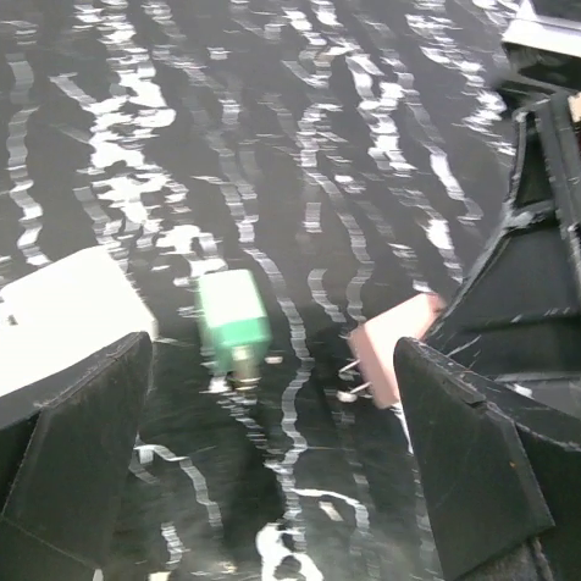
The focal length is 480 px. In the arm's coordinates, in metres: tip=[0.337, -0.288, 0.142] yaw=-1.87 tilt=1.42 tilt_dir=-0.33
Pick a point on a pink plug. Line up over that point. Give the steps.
Pink plug: pixel (372, 339)
Going straight down, the gripper lands at: (223, 449)
Error right in the picture ~ 0.059 m
Error up in the picture ~ 0.038 m
Picture right, in the arm's axes = (cos(yaw), sin(yaw)) = (cos(-1.87), sin(-1.87)) = (-0.295, -0.956)
Picture up, in the arm's axes = (-sin(yaw), cos(yaw)) = (0.956, -0.295)
Move = error right * picture right + error up * picture up = 0.059 * (-0.295, -0.956) + 0.038 * (0.956, -0.295) = (0.019, -0.068) m
New position = tip + move = (0.337, -0.288) + (0.019, -0.068) = (0.356, -0.356) m
Length of the move = sqrt(0.019**2 + (-0.068)**2) = 0.071 m
Already lined up (within 0.02 m)? 0.071 >= 0.02, so no
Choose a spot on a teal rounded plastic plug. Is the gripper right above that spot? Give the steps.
Teal rounded plastic plug: pixel (232, 319)
Going straight down, the gripper lands at: (223, 449)
Error right in the picture ~ -0.004 m
Error up in the picture ~ 0.056 m
Picture right, in the arm's axes = (cos(yaw), sin(yaw)) = (cos(-1.87), sin(-1.87)) = (-0.295, -0.956)
Picture up, in the arm's axes = (-sin(yaw), cos(yaw)) = (0.956, -0.295)
Move = error right * picture right + error up * picture up = -0.004 * (-0.295, -0.956) + 0.056 * (0.956, -0.295) = (0.055, -0.013) m
New position = tip + move = (0.337, -0.288) + (0.055, -0.013) = (0.392, -0.301) m
Length of the move = sqrt(0.055**2 + (-0.013)**2) = 0.057 m
Lined up (within 0.02 m)? 0.057 >= 0.02, so no
